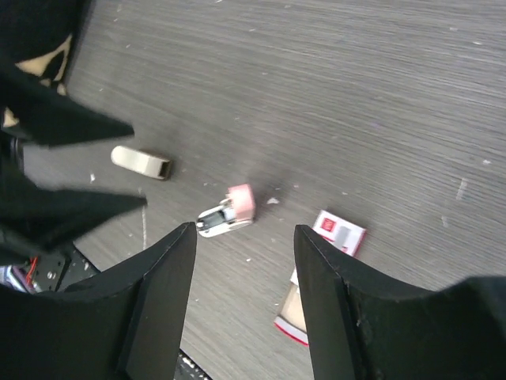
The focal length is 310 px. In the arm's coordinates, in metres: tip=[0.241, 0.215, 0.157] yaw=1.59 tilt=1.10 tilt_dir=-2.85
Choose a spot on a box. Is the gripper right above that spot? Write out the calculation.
Box: pixel (345, 235)
Going straight down, the gripper lands at: (322, 237)
Gap right in the picture ≈ 0.022 m
Gap up in the picture ≈ 0.001 m
Picture right, in the arm's axes = (cos(yaw), sin(yaw)) = (cos(1.59), sin(1.59)) = (-0.019, 1.000)
Picture up, in the arm's axes = (-sin(yaw), cos(yaw)) = (-1.000, -0.019)
Move = gap right × picture right + gap up × picture up = 0.022 × (-0.019, 1.000) + 0.001 × (-1.000, -0.019) = (-0.001, 0.022) m
Goal = tip + move = (0.241, 0.215) + (-0.001, 0.022) = (0.240, 0.237) m
Distance to move = √((-0.001)² + 0.022²) = 0.022 m
Lined up (within 0.02 m)? 0.022 ≥ 0.02, so no
